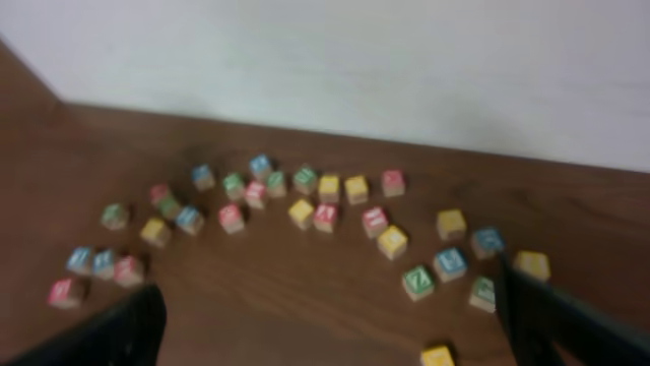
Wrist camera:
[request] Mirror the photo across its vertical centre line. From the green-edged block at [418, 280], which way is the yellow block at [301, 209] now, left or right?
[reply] Right.
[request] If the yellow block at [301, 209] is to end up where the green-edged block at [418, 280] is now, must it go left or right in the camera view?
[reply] Right.
